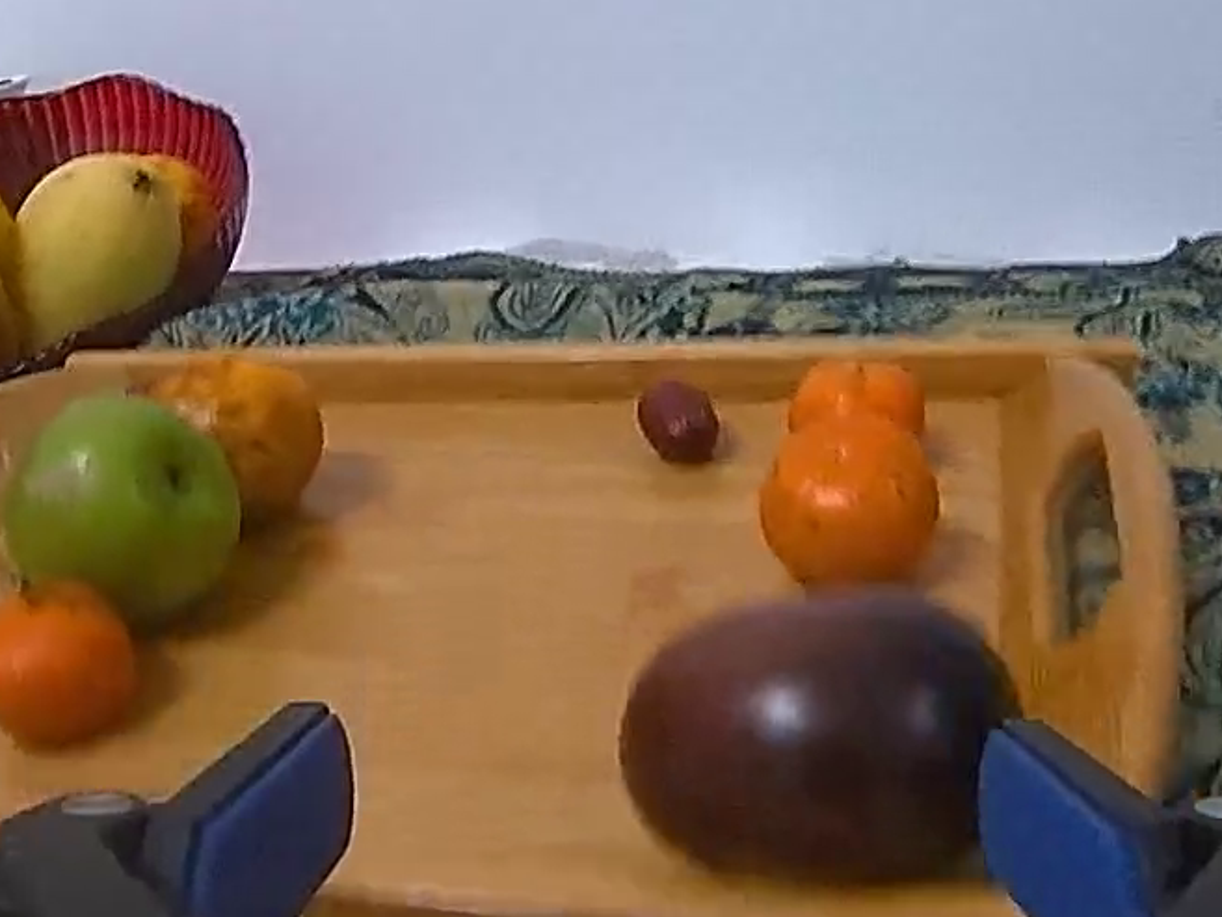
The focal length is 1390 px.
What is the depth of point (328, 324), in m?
0.543
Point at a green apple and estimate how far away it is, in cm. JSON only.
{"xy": [123, 499], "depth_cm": 30.9}
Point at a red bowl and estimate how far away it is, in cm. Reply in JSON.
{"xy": [19, 138], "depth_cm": 68.3}
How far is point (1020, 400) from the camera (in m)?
0.404
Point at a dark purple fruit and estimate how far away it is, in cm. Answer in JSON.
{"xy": [804, 735], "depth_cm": 20.2}
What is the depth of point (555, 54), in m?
0.728
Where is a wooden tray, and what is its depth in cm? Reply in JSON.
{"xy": [484, 566], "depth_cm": 35.5}
